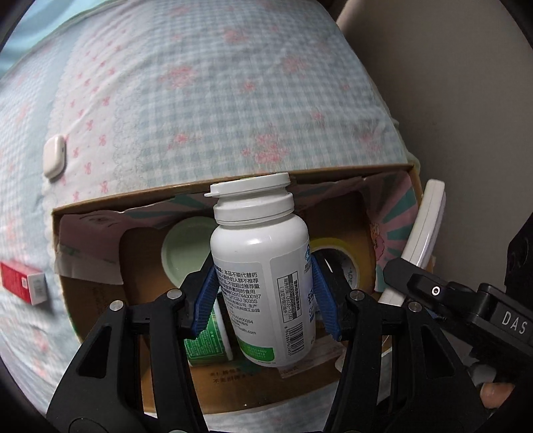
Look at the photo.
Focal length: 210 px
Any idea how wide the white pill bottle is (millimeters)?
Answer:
43 millimetres.
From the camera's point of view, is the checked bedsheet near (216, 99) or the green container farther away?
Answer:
The checked bedsheet.
